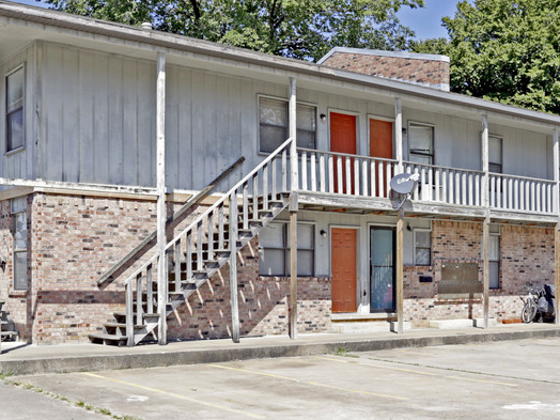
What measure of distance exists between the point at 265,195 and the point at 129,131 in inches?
114

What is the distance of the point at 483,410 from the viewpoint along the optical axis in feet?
33.4

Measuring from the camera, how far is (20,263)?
16.1 metres

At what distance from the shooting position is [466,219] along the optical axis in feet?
71.7

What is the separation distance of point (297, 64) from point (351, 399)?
864cm

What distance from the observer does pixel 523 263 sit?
80.8 ft

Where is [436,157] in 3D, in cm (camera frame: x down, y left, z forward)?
(-135, -403, 2243)

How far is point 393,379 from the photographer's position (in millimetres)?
12903

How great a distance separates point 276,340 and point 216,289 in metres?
1.56

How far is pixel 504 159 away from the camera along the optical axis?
24447 millimetres

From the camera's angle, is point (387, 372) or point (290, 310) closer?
point (387, 372)

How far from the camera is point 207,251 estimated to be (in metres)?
15.9

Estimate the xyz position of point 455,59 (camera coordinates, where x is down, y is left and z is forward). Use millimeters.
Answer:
(-7636, -8885, 43967)

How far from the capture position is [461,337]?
19.2 m

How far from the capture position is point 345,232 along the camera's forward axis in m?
20.4

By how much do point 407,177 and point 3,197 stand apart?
28.0ft

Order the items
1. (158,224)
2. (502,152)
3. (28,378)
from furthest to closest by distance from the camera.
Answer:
(502,152) > (158,224) > (28,378)

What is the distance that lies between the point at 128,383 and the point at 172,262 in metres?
4.59

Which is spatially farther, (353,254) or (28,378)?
(353,254)

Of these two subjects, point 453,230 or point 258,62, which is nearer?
point 258,62

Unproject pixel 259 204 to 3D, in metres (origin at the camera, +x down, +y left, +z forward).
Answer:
(-0.11, 0.43, 17.52)

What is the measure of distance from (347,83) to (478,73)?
2601 centimetres

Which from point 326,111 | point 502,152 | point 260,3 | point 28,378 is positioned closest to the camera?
point 28,378
